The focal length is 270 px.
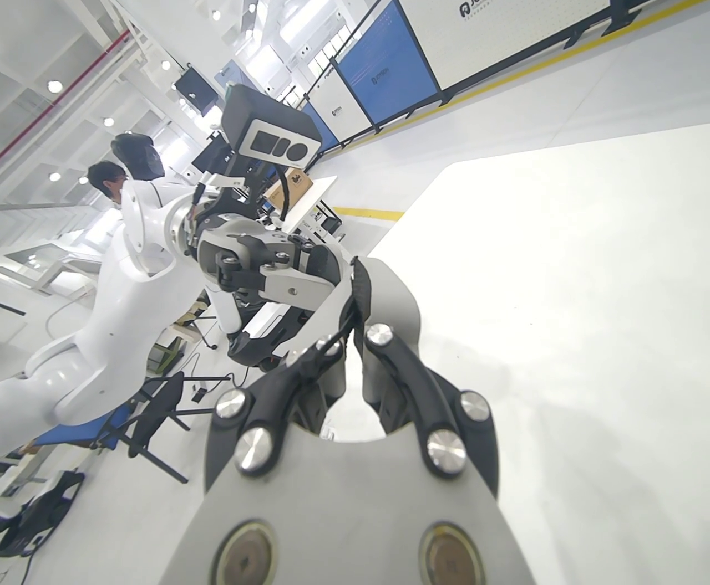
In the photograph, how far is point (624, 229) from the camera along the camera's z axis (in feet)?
0.938

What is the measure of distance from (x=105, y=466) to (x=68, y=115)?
518.0cm

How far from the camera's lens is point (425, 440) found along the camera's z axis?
61mm

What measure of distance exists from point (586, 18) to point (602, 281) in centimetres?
243.7

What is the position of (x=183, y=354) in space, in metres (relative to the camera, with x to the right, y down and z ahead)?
(-2.804, 1.208, 3.925)

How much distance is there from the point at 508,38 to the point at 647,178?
250.6 centimetres

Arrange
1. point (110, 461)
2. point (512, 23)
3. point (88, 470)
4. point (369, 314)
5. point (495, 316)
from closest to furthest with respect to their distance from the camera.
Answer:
point (369, 314), point (495, 316), point (512, 23), point (110, 461), point (88, 470)

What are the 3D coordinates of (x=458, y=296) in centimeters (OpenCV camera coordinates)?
(14.9, 2.7, 37.3)

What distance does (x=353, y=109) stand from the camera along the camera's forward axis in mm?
3656

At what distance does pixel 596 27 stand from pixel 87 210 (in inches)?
293.63

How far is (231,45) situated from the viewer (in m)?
4.439

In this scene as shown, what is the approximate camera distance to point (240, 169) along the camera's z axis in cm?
20.0

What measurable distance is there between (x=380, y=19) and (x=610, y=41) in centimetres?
196.0

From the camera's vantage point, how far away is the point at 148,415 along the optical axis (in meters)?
1.683

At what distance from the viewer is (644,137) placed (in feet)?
1.110

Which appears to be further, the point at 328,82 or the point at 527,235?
the point at 328,82

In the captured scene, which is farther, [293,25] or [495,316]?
[293,25]

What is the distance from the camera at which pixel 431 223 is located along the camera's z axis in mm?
526

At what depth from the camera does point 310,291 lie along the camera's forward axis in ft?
0.590

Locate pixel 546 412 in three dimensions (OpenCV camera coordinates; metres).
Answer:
(0.174, 0.124, 0.232)

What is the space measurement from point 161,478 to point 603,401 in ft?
9.816

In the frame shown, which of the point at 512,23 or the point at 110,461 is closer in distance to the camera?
the point at 512,23

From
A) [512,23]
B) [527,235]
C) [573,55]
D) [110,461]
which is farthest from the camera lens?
[110,461]
